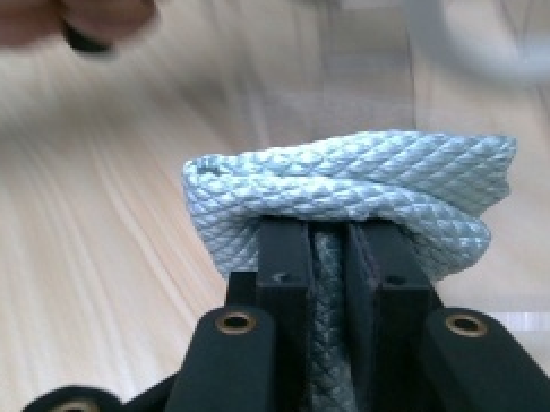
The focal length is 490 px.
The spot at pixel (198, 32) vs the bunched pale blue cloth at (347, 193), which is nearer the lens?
The bunched pale blue cloth at (347, 193) is closer to the camera.
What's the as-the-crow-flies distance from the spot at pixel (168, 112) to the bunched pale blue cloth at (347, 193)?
I get 20 cm.
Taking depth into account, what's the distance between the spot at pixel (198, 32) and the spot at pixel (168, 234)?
Just about 18 cm.
